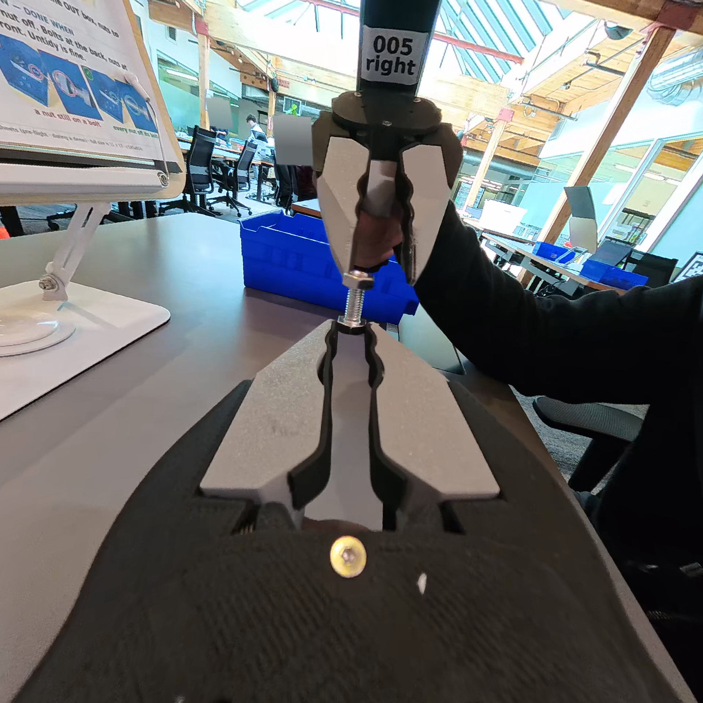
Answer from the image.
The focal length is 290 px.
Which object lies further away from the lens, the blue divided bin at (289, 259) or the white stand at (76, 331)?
blue divided bin
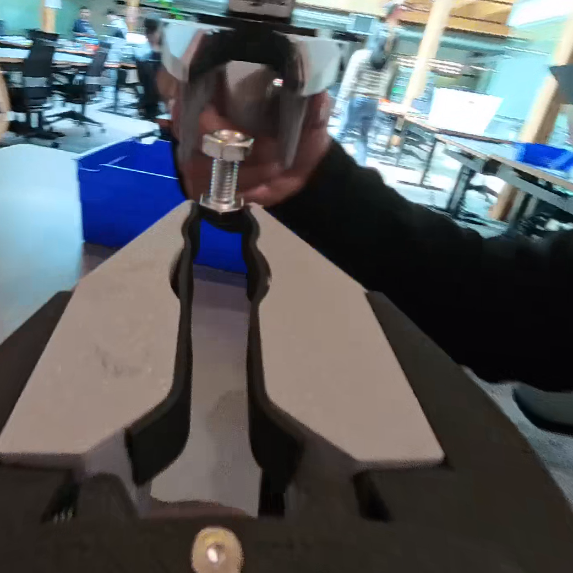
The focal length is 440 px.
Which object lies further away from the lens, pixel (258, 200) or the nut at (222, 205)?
pixel (258, 200)
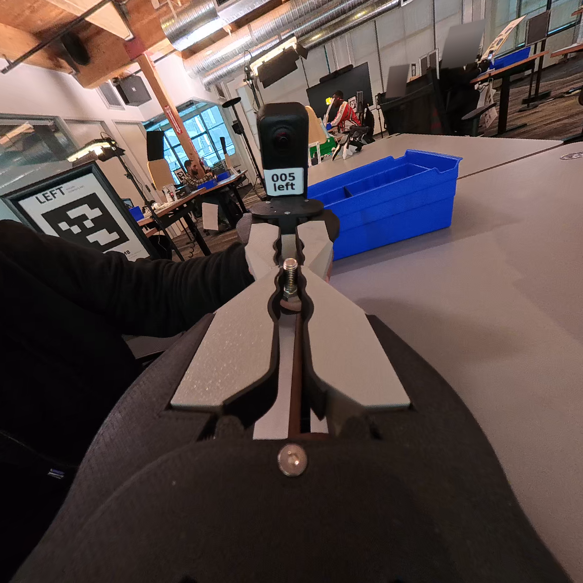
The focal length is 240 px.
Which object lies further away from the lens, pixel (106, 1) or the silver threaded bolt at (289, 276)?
pixel (106, 1)
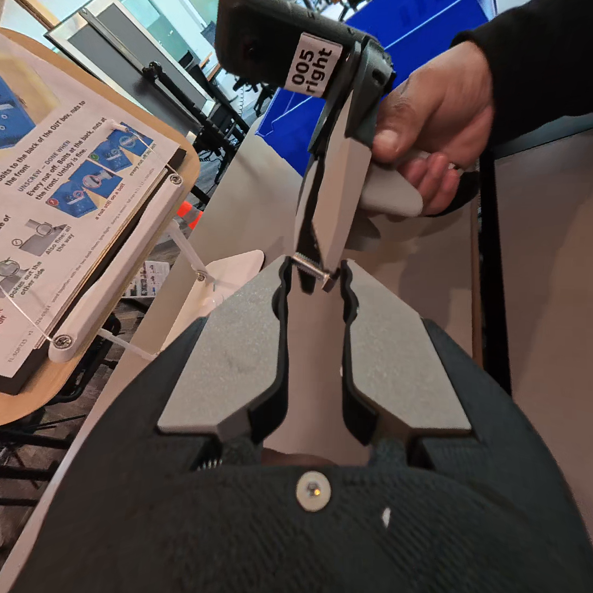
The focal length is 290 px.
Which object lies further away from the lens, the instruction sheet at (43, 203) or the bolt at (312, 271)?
instruction sheet
